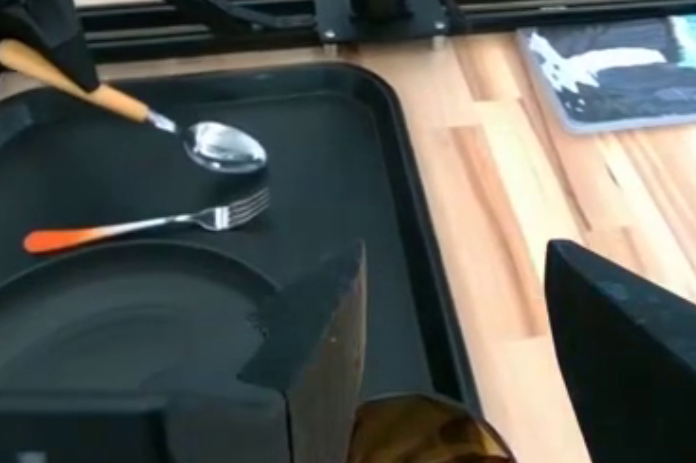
Current distance from fingertips to the cup at (420, 454)? Use inches. Return JSON.
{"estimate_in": 8.0}
